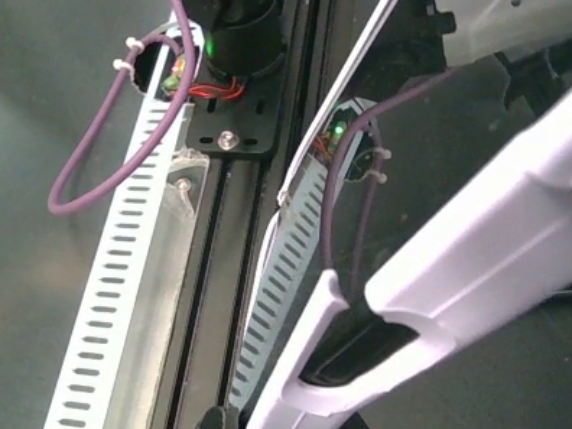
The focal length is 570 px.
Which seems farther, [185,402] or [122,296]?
[122,296]

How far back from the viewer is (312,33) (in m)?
0.508

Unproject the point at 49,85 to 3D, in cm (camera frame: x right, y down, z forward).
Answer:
(-21.3, -11.6, 50.5)

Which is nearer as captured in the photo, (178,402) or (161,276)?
(178,402)

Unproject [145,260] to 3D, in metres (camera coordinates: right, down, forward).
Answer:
(-0.102, 0.034, 0.405)

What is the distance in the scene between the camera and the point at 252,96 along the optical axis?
0.458m

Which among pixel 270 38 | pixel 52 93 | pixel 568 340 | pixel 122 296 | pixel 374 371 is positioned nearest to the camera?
pixel 374 371

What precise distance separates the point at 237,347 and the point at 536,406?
0.184m

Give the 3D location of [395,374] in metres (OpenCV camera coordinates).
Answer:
(0.013, 0.019, 0.068)

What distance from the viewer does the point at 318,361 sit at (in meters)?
0.072

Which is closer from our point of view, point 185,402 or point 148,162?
point 185,402

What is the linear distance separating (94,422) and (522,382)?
0.873ft

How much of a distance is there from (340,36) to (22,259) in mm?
321

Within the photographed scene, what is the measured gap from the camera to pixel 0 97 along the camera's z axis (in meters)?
0.506

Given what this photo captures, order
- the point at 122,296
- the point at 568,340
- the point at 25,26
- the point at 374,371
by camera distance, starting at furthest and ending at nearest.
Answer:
the point at 25,26
the point at 122,296
the point at 568,340
the point at 374,371

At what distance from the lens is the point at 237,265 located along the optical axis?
39.6 cm

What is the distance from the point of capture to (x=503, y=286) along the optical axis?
0.169ft

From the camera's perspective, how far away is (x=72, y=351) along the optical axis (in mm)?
375

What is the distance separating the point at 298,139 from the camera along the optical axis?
17.80 inches

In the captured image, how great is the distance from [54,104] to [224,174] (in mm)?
178

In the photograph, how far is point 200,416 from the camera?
0.347 metres

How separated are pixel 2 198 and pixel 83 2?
0.751 ft

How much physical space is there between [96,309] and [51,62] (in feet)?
0.852
